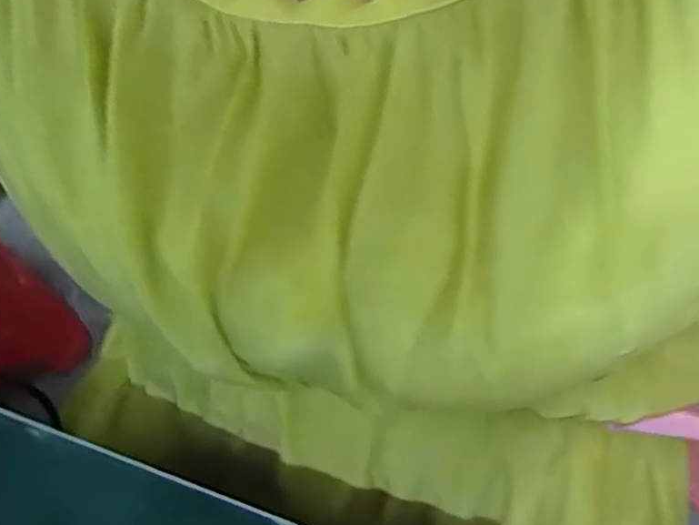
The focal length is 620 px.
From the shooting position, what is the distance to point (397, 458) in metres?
0.28

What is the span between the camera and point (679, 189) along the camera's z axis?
0.445 ft

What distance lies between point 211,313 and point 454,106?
0.09m

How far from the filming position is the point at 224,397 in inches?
11.92

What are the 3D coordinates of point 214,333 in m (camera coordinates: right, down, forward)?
(-0.038, 0.022, 0.189)

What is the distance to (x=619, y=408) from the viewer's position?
251 mm

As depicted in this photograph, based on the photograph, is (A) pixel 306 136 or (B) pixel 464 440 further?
(B) pixel 464 440

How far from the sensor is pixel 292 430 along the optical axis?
28.5 cm

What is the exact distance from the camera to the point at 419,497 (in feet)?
0.93

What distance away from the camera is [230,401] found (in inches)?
11.87

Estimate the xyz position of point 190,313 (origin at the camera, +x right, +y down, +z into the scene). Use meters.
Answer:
(-0.043, 0.015, 0.184)

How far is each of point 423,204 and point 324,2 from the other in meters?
0.05

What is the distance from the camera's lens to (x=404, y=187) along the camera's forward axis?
148 millimetres

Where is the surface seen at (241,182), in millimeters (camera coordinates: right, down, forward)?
(-25, -19, 163)

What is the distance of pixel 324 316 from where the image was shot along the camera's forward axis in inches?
6.69

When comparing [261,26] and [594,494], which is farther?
[594,494]

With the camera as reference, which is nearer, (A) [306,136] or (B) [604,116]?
(B) [604,116]

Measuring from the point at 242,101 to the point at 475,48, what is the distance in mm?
57

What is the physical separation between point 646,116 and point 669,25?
1.7cm

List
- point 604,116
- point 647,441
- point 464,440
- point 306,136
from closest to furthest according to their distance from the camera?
point 604,116 → point 306,136 → point 464,440 → point 647,441

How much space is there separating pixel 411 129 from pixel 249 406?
18.7cm

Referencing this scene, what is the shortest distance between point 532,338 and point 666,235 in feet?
0.14

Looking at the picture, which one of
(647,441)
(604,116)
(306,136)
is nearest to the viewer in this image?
(604,116)
